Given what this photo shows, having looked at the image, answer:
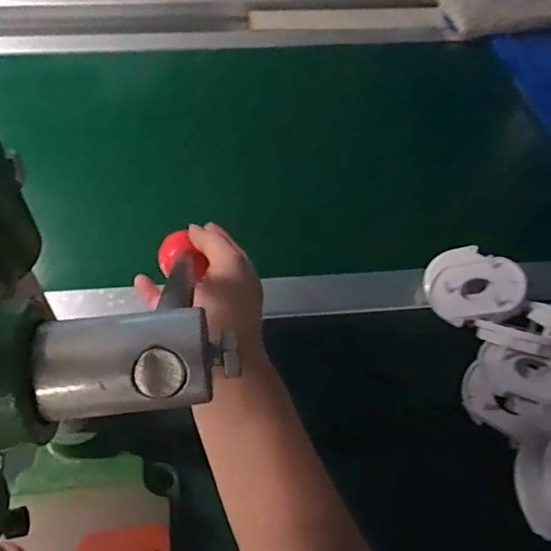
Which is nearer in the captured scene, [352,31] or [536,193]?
[536,193]

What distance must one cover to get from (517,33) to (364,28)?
21.2cm

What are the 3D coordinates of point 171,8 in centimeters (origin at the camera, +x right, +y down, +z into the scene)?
(-15.7, -40.4, 83.1)

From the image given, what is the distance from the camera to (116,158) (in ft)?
2.14

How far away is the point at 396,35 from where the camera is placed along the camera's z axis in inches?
30.14

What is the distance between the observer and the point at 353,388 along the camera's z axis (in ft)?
1.60

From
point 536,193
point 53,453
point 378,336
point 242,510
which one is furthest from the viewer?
point 536,193

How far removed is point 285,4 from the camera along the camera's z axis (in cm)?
82.1

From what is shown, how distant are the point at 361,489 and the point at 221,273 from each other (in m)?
0.24

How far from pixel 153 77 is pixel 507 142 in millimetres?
436

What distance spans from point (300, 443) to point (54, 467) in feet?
0.56

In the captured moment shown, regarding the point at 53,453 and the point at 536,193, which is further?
the point at 536,193

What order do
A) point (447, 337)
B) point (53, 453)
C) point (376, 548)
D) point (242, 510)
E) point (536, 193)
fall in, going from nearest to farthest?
1. point (242, 510)
2. point (53, 453)
3. point (376, 548)
4. point (447, 337)
5. point (536, 193)

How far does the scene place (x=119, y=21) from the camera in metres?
0.82

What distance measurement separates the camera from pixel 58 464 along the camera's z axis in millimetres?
346

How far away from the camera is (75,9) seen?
2.715 ft

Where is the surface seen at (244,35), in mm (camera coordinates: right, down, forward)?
(-43, -332, 761)

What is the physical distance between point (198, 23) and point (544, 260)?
1.969 ft

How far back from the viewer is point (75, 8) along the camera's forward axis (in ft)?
2.71

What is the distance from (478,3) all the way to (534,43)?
0.10 metres

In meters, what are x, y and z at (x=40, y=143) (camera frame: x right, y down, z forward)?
(-0.282, -0.159, 0.660)

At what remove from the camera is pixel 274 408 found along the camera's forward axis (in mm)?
278
